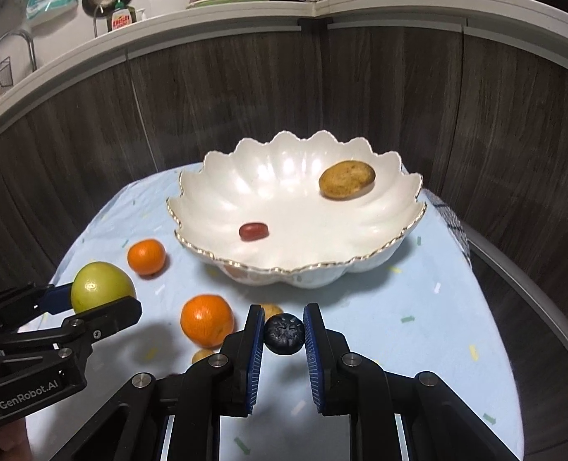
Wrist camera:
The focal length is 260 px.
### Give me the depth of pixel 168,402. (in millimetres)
~57 millimetres

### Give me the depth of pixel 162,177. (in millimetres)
~458 millimetres

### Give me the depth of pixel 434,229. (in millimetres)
~276 millimetres

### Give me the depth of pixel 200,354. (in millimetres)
~173 millimetres

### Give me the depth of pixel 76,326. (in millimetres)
~85 millimetres

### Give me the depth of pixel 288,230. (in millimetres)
~299 millimetres

